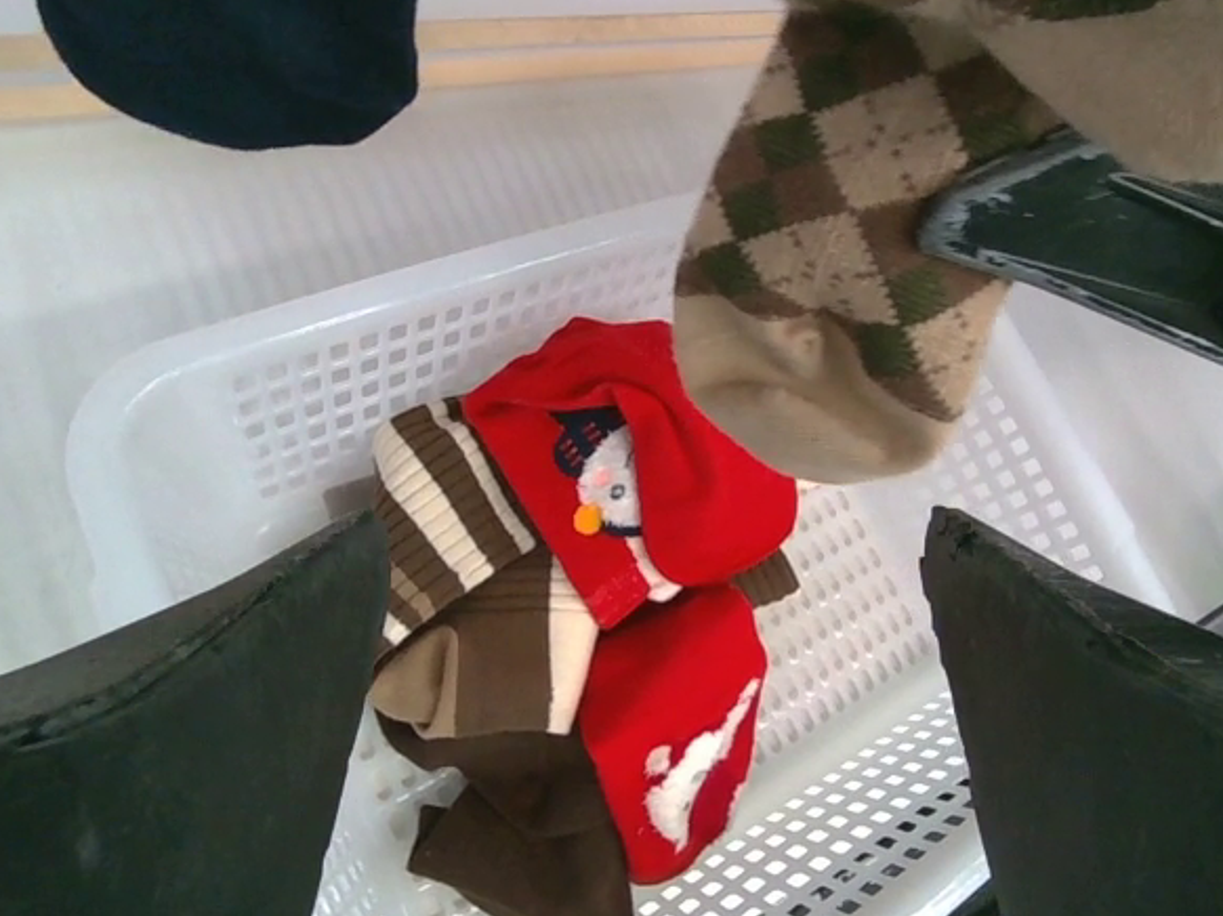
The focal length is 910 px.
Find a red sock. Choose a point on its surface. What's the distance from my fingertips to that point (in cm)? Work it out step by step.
Where the fingertips would meet: at (655, 529), depth ≈ 14.9 cm
Red sock: at (669, 706), depth ≈ 32.1 cm
Ahead = object depth − fingertip depth = 32.1 − 14.9 = 17.2 cm
Right of the fingertips ≈ 0.3 cm
Down from the fingertips ≈ 8.4 cm
Total distance = √(ahead² + right² + down²) = √(17.2² + 0.3² + 8.4²) = 19.1 cm
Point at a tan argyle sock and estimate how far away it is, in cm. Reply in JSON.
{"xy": [1158, 13], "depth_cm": 10.2}
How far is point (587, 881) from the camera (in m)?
0.315
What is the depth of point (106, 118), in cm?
39.3
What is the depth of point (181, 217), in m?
0.391
